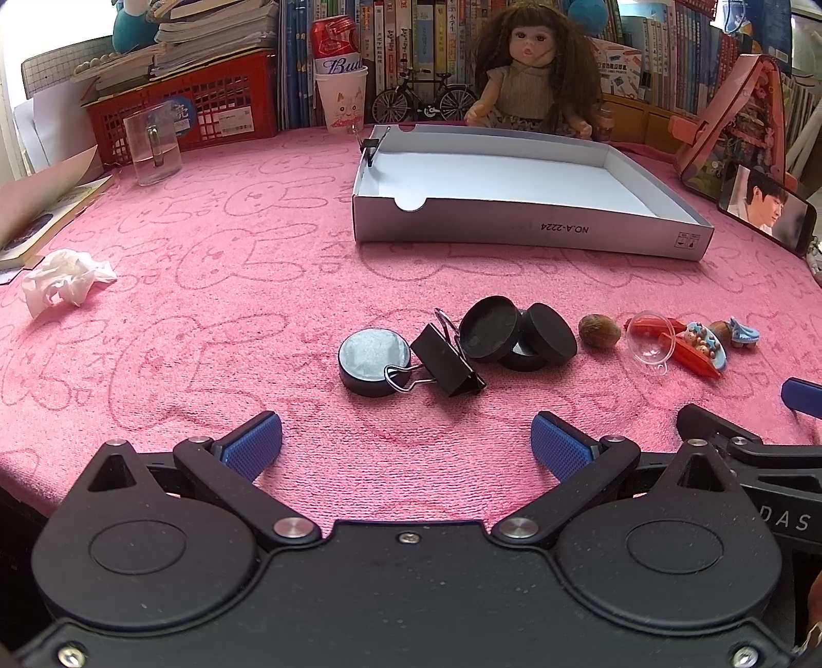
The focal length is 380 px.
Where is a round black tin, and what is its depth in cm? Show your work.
Position in the image: (374, 363)
Edge pixels: (338, 362), (409, 362)
Size in the image = 409 − 338 = 71 px
Physical size ≈ 3.2 cm
Distance from the camera = focal length × physical size / size in the image = 380 × 3.2 / 71 = 17.1 cm
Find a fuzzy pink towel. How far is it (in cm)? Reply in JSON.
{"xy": [206, 288], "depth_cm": 22.7}
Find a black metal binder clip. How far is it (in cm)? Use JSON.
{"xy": [446, 360], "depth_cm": 16.4}
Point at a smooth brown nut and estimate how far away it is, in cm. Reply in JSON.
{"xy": [599, 332], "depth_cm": 18.3}
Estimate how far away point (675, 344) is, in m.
0.180
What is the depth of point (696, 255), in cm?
26.1
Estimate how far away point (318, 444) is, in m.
0.150
